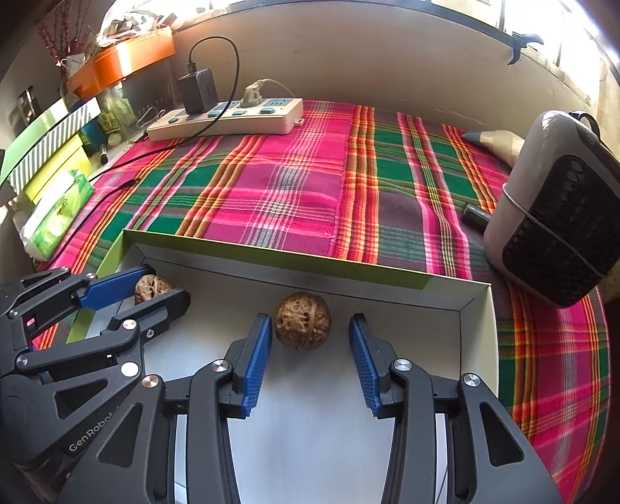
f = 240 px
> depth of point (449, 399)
6.2 cm
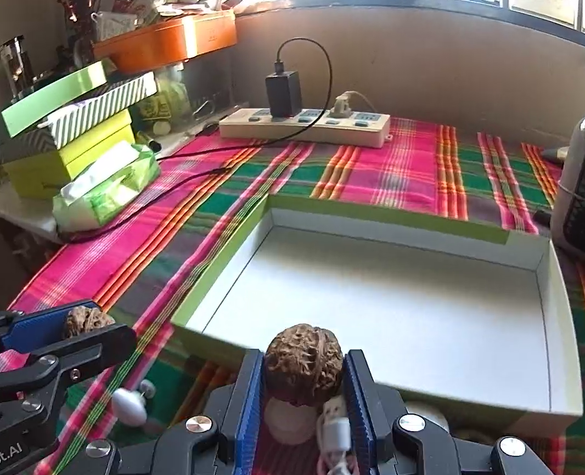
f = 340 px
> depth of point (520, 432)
13.3 cm
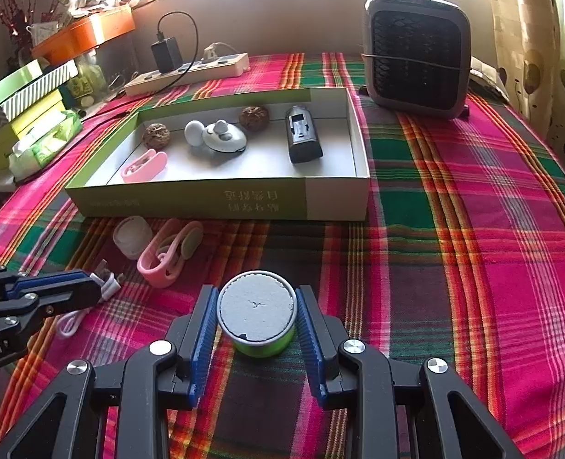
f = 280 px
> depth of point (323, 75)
38.7 cm
